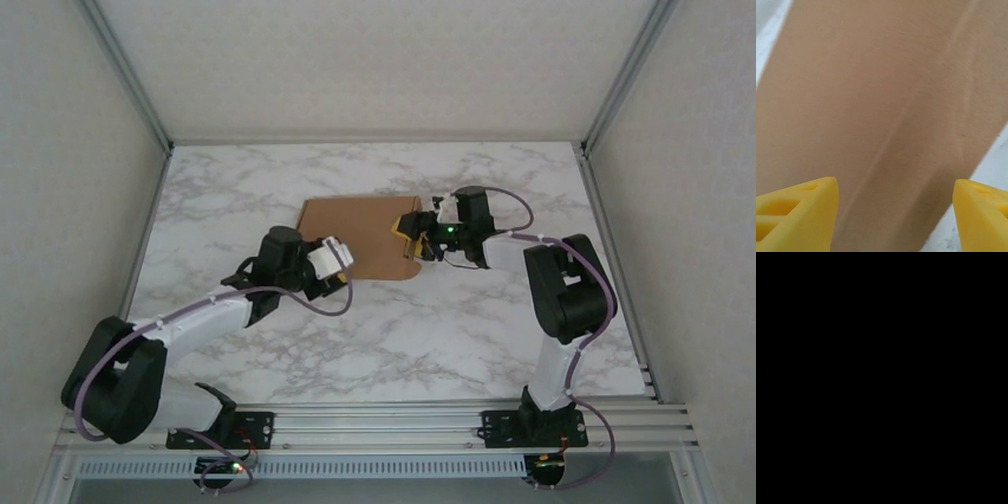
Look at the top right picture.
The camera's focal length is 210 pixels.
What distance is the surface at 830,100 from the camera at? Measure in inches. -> Around 6.2 inches.
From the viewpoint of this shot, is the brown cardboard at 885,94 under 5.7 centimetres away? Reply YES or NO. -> NO
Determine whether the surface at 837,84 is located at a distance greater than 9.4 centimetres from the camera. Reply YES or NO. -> YES
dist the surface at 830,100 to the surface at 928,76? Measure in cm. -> 7.7 centimetres or so.
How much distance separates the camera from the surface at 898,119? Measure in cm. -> It's roughly 12.8 centimetres from the lens.
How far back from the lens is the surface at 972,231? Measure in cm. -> I'd estimate 7.2 centimetres.
